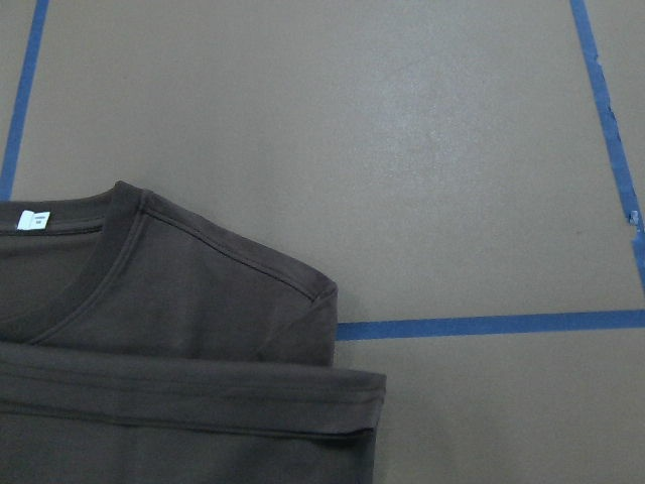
does the point at (173,186) exceed 42 centimetres in distance from the camera
a) Yes
b) No
b
What depth would a depth sensor at the camera report for the point at (483,331)?
a) 26.3 centimetres
b) 50.9 centimetres
c) 98.3 centimetres
d) 13.6 centimetres
a
Find how much deeper the point at (434,125) is than the point at (624,285) in this image.
a) 2.4 centimetres
b) 4.0 centimetres
b
For this image, determine the depth of the point at (296,193).
a) 29.7 centimetres
b) 52.1 centimetres
a
How far does the camera sit from the point at (251,46)?
a) 72.4 centimetres
b) 156.5 centimetres
c) 15.5 centimetres
d) 33.5 centimetres
d
Guess how far the point at (19,171) is from the lens.
a) 31.2 centimetres
b) 61.2 centimetres
a
I need the actual distance from the point at (19,171) to the point at (173,186), not the on-screen one.
a) 21.7 centimetres
b) 10.8 centimetres
b
